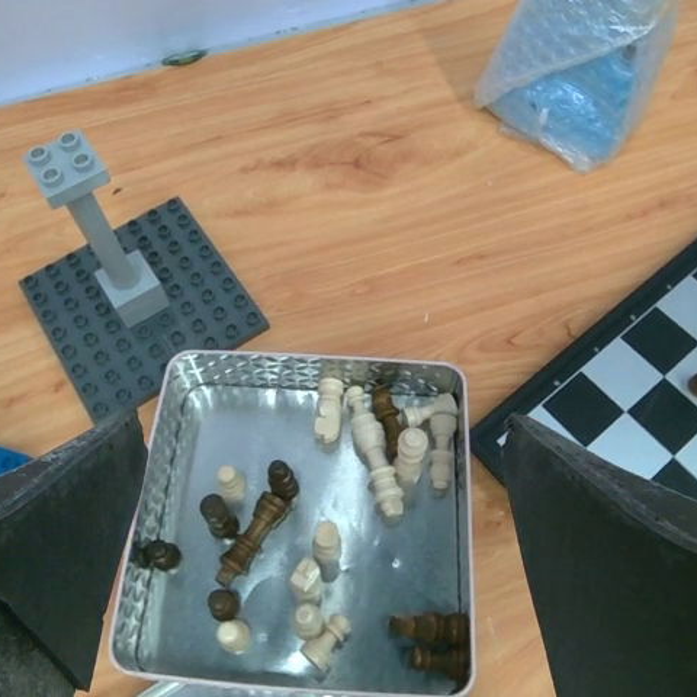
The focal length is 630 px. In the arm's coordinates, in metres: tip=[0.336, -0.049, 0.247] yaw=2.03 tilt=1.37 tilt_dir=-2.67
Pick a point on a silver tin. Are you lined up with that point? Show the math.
Silver tin: at (238, 398)
Where the gripper would land if lowered straight down: (349, 571)
Offset right in the picture ≈ -0.069 m
Offset up in the picture ≈ 0.103 m
Picture right, in the arm's axes = (cos(yaw), sin(yaw)) = (cos(2.03), sin(2.03)) = (-0.443, 0.896)
Picture up, in the arm's axes = (-sin(yaw), cos(yaw)) = (-0.896, -0.443)
Move = offset right × picture right + offset up × picture up = -0.069 × (-0.443, 0.896) + 0.103 × (-0.896, -0.443) = (-0.062, -0.107) m
Target = tip + move = (0.336, -0.049) + (-0.062, -0.107) = (0.274, -0.156) m
Length of the move = √((-0.062)² + (-0.107)²) = 0.124 m
Lined up (within 0.02 m)? 0.124 ≥ 0.02, so no
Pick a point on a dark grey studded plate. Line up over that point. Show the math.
Dark grey studded plate: at (115, 356)
Where the gripper would land if lowered straight down: (349, 571)
Offset right in the picture ≈ -0.150 m
Offset up in the picture ≈ 0.131 m
Picture right, in the arm's axes = (cos(yaw), sin(yaw)) = (cos(2.03), sin(2.03)) = (-0.443, 0.896)
Picture up, in the arm's axes = (-sin(yaw), cos(yaw)) = (-0.896, -0.443)
Move = offset right × picture right + offset up × picture up = -0.150 × (-0.443, 0.896) + 0.131 × (-0.896, -0.443) = (-0.051, -0.192) m
Target = tip + move = (0.336, -0.049) + (-0.051, -0.192) = (0.285, -0.241) m
Length of the move = √((-0.051)² + (-0.192)²) = 0.199 m
Already lined up (within 0.02 m)? 0.199 ≥ 0.02, so no
